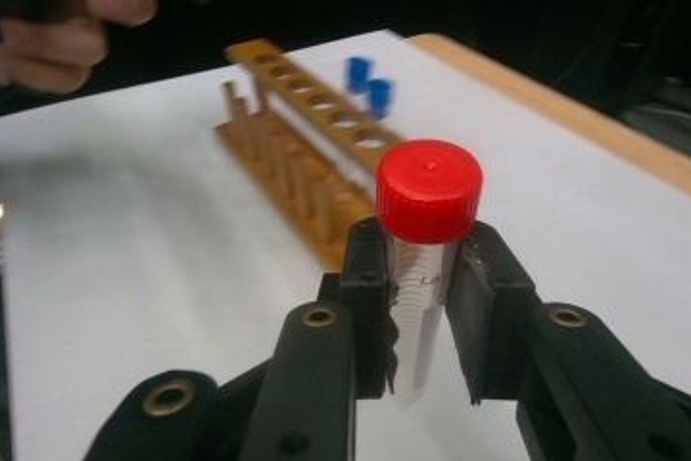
<question>the cap near (430, 173), width</question>
<answer>About 1.6 cm.</answer>
<question>What depth does the camera see the cap near (430, 173) at?</question>
<answer>About 6.7 cm.</answer>
